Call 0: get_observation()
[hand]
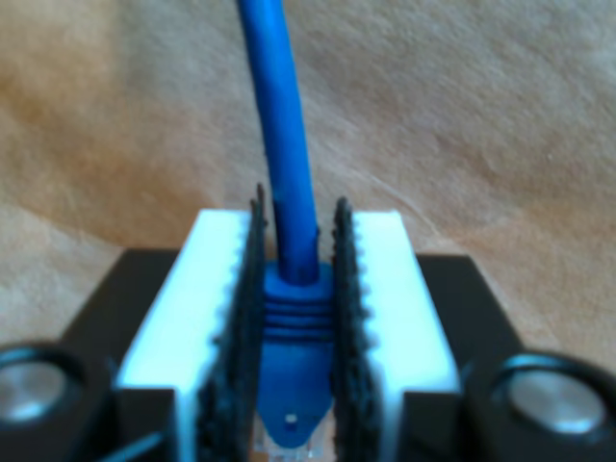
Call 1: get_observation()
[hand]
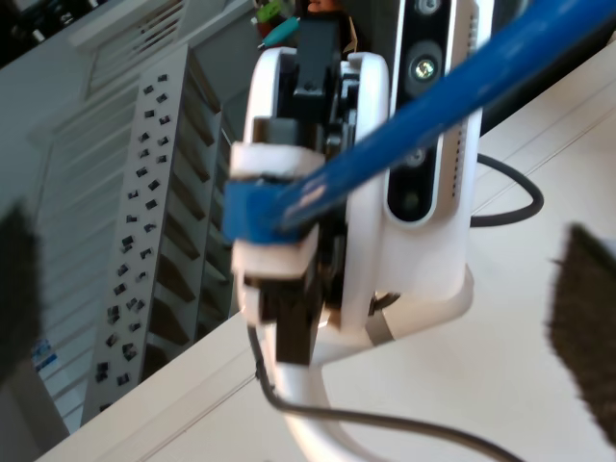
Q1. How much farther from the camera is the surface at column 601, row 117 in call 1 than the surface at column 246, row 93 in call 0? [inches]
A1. 65.2 inches

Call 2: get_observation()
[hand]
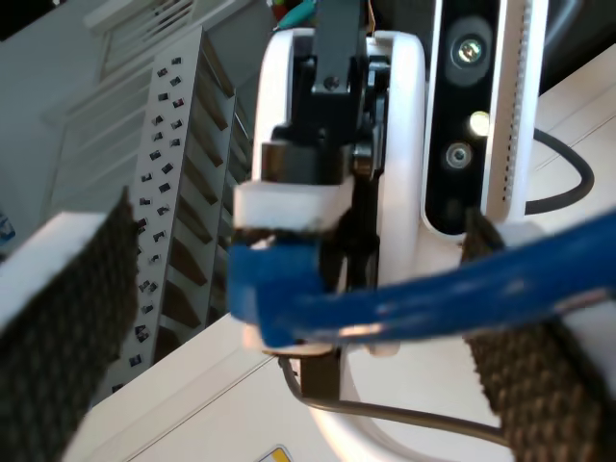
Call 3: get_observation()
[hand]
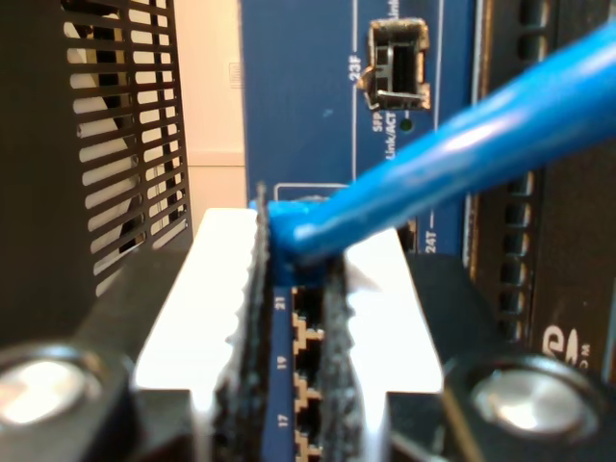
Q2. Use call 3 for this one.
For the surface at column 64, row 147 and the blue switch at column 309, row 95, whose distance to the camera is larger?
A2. The surface at column 64, row 147

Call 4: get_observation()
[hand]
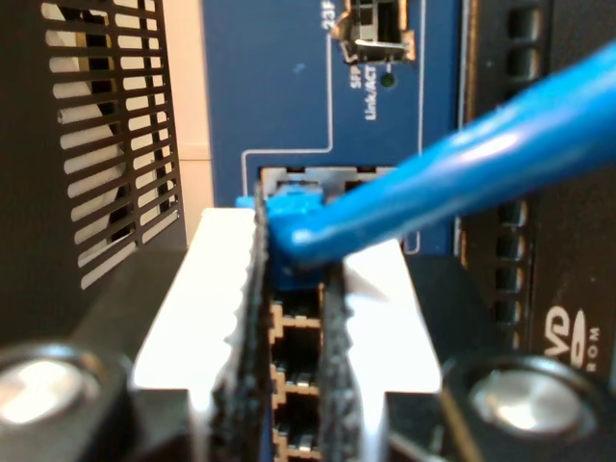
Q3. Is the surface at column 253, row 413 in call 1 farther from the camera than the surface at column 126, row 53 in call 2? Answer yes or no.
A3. No

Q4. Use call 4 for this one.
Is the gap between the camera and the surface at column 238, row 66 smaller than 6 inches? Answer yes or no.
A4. Yes

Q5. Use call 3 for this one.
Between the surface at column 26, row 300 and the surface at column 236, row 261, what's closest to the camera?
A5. The surface at column 236, row 261

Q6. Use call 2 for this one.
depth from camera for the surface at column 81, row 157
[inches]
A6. 138.1 inches

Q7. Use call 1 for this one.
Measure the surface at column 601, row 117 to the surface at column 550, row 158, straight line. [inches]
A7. 8.0 inches

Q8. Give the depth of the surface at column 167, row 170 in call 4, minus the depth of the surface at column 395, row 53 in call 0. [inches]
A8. 16.7 inches

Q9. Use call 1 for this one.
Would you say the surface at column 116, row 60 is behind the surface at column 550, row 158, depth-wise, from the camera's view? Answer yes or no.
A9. Yes

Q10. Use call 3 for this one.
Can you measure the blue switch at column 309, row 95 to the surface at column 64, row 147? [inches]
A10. 10.5 inches

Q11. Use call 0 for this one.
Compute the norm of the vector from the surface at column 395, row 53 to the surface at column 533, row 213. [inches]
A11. 1.4 inches

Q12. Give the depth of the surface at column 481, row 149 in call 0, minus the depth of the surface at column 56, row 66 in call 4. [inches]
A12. -9.5 inches

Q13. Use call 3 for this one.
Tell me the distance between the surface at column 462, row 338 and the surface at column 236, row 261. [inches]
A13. 1.4 inches

